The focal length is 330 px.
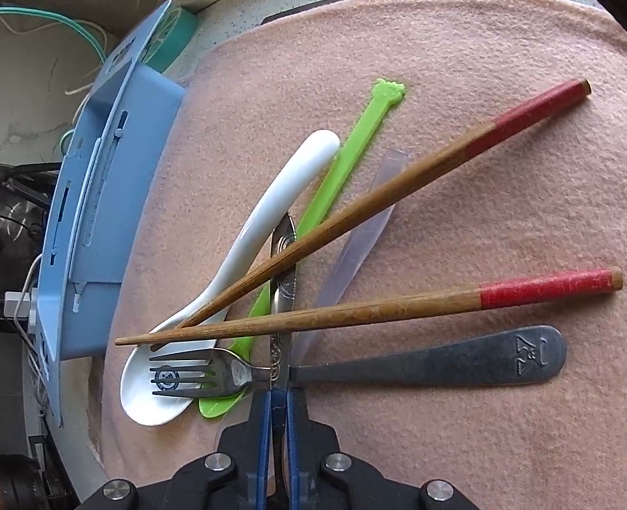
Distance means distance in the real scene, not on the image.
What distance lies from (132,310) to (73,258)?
0.058 metres

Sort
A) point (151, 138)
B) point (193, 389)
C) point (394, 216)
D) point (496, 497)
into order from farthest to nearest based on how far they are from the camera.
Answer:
point (151, 138), point (193, 389), point (394, 216), point (496, 497)

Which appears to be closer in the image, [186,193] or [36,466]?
[186,193]

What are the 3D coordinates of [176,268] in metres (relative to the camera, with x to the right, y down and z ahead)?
(-0.078, 0.006, 0.178)

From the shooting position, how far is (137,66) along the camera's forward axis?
0.190 meters

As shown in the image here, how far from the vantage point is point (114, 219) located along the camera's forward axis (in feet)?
0.696

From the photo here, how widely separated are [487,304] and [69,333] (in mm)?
265

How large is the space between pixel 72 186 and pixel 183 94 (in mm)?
188

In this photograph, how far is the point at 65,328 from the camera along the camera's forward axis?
0.192 metres

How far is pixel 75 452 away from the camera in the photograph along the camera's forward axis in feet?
1.170

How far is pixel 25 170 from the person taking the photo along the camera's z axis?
1.124 feet

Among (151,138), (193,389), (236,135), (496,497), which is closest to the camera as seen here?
(496,497)

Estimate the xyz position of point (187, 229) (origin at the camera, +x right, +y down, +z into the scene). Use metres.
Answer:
(-0.072, -0.017, 0.179)

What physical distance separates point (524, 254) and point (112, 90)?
1.190ft

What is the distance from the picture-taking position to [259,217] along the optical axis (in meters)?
0.122

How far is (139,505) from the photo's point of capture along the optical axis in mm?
54

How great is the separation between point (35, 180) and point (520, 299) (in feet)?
1.942

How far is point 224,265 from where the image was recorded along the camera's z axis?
0.440 feet

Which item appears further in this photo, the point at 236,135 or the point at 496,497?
the point at 236,135

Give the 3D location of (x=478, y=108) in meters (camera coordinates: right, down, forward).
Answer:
(0.059, -0.055, 0.099)

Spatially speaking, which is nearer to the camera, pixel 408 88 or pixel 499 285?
pixel 499 285

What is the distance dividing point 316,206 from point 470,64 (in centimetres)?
8.8

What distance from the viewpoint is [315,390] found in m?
0.115
